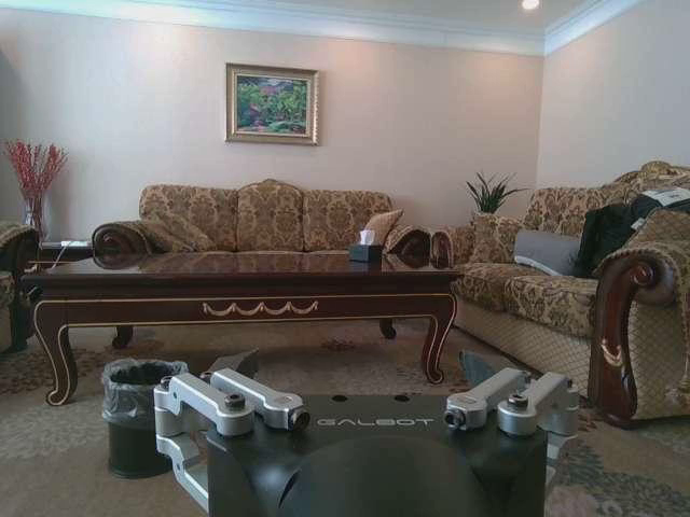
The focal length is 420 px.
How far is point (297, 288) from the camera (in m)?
1.70
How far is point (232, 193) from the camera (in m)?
3.42
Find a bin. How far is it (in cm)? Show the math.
Pixel: (135, 409)
Endpoints: (140, 478), (145, 360)
Span in pixels = √((145 - 140)² + (478 - 360)²) = 118 px
Physical span ≈ 33.8 cm
Depth = focal length · physical span / span in pixels = 420 · 33.8 / 118 = 120.3 cm
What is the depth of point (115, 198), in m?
3.47
